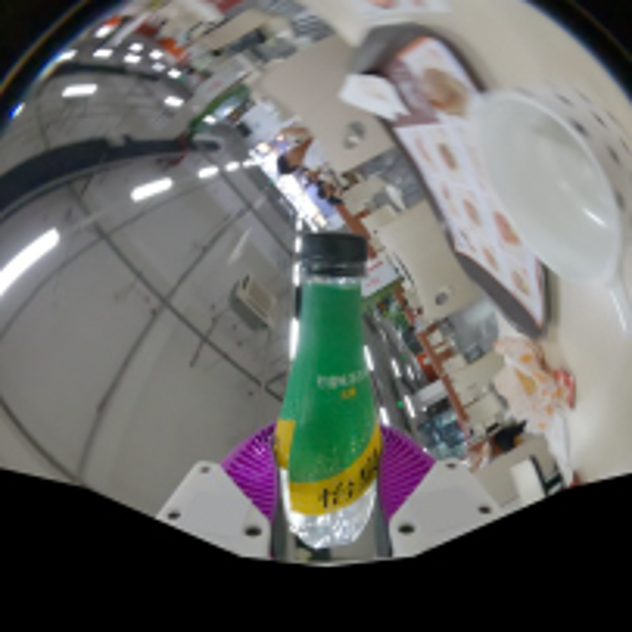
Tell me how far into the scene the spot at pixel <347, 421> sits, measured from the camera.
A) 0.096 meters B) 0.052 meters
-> A)
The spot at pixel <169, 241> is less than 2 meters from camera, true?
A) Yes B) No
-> B)
